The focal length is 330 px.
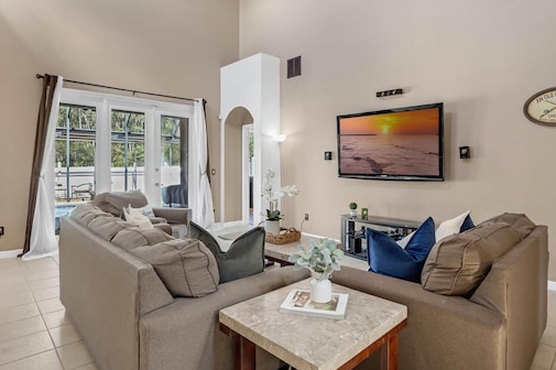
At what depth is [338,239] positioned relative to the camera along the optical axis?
17.8ft

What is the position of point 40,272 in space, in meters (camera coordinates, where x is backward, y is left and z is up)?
(-4.22, 2.83, -1.04)

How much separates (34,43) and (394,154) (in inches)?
211

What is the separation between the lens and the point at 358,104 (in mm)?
4989

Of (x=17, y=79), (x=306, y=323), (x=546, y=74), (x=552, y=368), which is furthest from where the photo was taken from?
(x=17, y=79)

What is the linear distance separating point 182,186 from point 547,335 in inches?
233

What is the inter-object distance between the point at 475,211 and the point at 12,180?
615 cm

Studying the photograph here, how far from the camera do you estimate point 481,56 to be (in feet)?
12.2

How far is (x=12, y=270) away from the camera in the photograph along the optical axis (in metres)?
4.29

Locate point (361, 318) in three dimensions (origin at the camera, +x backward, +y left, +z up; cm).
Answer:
(-147, -37, -59)

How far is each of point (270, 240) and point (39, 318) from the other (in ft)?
9.29

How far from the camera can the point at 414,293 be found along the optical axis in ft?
5.57

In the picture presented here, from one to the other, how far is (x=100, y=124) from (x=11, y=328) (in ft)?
12.1

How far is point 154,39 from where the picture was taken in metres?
6.06

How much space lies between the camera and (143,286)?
1.56 meters

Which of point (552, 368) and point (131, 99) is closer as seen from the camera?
point (552, 368)

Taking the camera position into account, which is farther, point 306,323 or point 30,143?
point 30,143

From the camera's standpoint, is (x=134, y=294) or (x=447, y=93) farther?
(x=447, y=93)

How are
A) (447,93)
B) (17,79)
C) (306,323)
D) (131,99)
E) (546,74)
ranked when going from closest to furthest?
(306,323), (546,74), (447,93), (17,79), (131,99)

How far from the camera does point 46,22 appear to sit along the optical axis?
5.06 m

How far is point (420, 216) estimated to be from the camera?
4.40m

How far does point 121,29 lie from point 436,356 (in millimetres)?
6327

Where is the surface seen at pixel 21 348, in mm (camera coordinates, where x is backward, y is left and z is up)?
(-2508, 1800, -1150)
